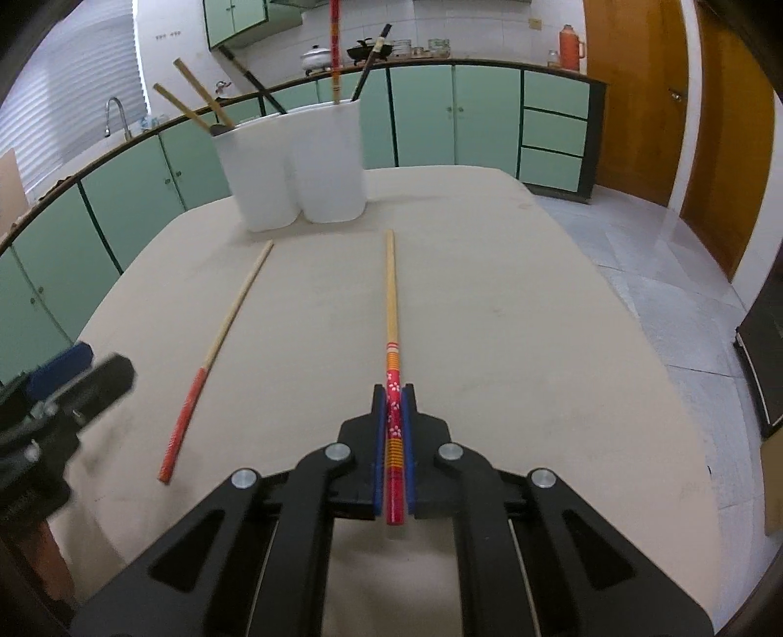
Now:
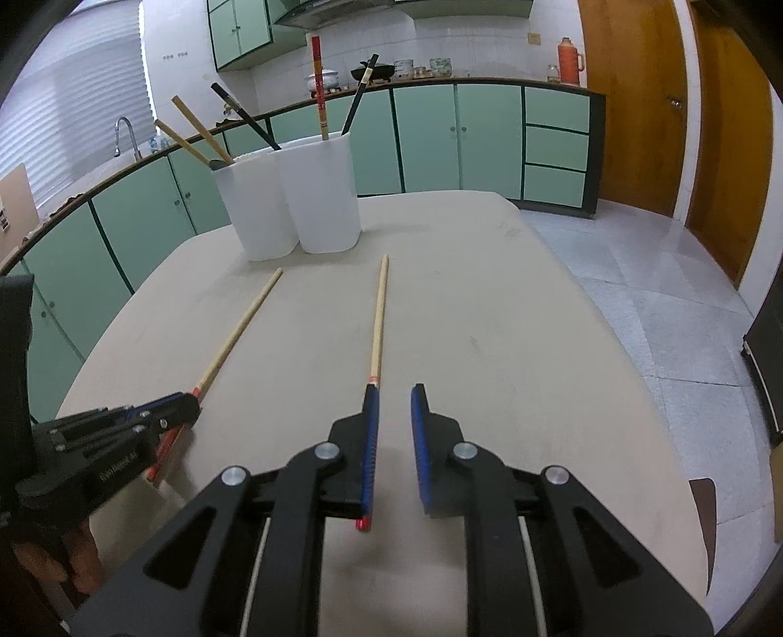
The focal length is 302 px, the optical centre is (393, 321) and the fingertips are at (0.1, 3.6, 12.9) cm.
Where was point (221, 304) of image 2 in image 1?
[220, 276]
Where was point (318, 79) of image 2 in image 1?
[335, 43]
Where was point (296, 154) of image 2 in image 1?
[306, 118]
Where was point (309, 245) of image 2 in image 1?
[313, 214]
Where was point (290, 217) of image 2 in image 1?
[295, 185]
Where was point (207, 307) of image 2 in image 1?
[204, 280]
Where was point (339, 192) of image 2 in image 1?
[347, 159]
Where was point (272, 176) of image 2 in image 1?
[278, 141]
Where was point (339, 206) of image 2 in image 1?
[347, 173]
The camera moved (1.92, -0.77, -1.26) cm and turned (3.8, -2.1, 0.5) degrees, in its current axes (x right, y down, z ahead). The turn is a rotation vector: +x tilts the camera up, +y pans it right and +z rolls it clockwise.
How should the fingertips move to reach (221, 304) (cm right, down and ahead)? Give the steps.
Match in image 1: (220, 276)
Lens distortion: large, but it mostly cancels out here
With the camera's turn undone = (220, 276) rotated by (-3.8, 2.1, -0.5) degrees = (235, 298)
Shift in x = 235 − 221 = 14 px
Pixels from centre = 235 − 393 = -158 px
Depth = (focal length × move right − pixels from centre × move ahead) ÷ shift = (302 × 1.92 − (-158) × (-1.26)) ÷ 14 = (579.84 − 199.08) ÷ 14 = 380.76 ÷ 14 = 27.2 cm
Right of the camera ≈ -17.5 cm
Down from the camera ≈ -1.7 cm
Offset = (right, down, depth) − fingertips = (-17.5, -1.7, 27.2) − (0.1, 3.6, 12.9) = (-17.6, -5.3, 14.3) cm
Between the fingers? no
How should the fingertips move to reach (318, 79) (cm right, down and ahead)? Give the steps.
Match in image 1: (335, 43)
Lens distortion: large, but it mostly cancels out here
With the camera's turn undone = (335, 43) rotated by (-3.8, 2.1, -0.5) degrees = (347, 80)
Shift in x = 347 − 318 = 29 px
Pixels from centre = 347 − 393 = -46 px
Depth = (focal length × move right − pixels from centre × move ahead) ÷ shift = (302 × 1.92 − (-46) × (-1.26)) ÷ 29 = (579.84 − 57.96) ÷ 29 = 521.88 ÷ 29 = 18.0 cm
Right of the camera ≈ -6.1 cm
Down from the camera ≈ -19.6 cm
Offset = (right, down, depth) − fingertips = (-6.1, -19.6, 18.0) − (0.1, 3.6, 12.9) = (-6.2, -23.2, 5.1) cm
Between the fingers? no
